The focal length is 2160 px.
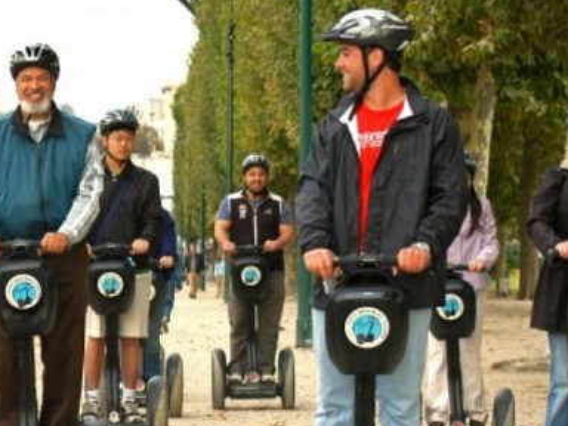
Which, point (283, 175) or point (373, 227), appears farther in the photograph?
point (283, 175)

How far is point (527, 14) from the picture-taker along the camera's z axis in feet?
60.2

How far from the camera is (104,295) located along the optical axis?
36.4 feet

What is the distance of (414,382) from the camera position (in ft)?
21.1

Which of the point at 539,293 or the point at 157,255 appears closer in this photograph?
the point at 539,293

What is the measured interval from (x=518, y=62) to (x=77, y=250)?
1703 centimetres

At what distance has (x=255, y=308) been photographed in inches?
582

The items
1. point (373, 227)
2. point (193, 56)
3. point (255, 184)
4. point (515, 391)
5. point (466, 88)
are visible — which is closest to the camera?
point (373, 227)

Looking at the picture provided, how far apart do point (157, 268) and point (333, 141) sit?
22.8 feet

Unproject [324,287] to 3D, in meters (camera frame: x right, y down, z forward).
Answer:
(0.12, 0.22, 6.50)

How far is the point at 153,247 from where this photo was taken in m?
12.1

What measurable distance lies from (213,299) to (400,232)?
50.8 meters

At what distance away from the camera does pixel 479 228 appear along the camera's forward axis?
11156 mm

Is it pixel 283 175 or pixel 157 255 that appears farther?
pixel 283 175

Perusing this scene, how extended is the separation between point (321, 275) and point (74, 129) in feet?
7.55

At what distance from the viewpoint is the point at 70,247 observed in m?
8.18

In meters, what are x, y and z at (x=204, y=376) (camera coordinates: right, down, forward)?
(-0.72, 1.49, 19.68)

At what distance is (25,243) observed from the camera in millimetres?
7785

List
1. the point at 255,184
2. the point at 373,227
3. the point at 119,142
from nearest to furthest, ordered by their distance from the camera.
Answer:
the point at 373,227, the point at 119,142, the point at 255,184

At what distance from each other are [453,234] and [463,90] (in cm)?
1774

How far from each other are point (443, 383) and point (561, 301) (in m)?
2.84

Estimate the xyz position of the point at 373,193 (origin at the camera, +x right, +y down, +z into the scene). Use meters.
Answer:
(0.27, -0.06, 6.47)

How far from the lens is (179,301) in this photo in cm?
5521
